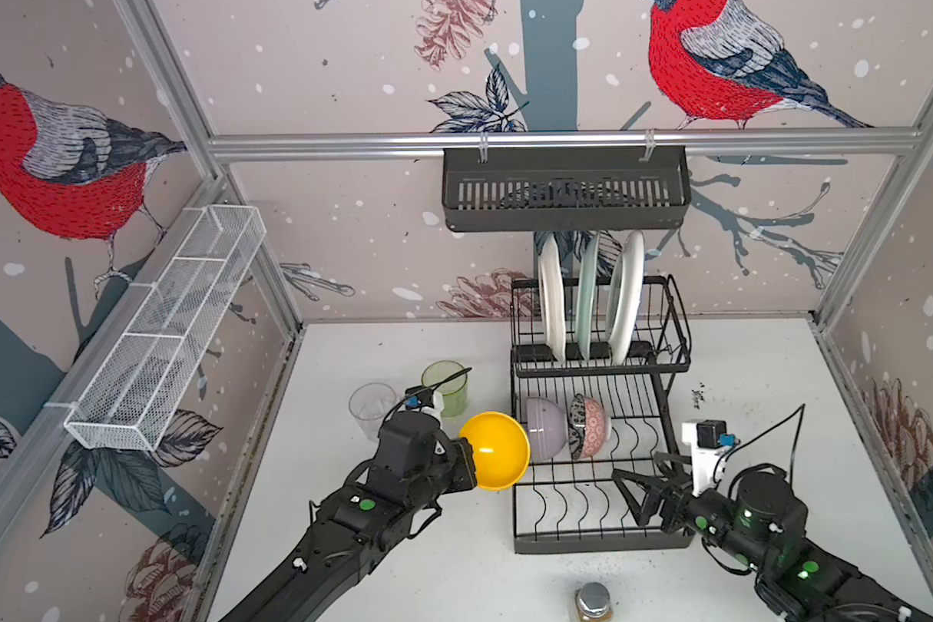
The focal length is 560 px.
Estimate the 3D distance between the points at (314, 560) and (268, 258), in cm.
80.4
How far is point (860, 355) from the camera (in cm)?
114.0
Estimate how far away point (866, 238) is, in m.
1.092
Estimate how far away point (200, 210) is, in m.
0.902
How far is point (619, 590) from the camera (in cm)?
86.2
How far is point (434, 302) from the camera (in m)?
1.247
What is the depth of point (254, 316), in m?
1.147
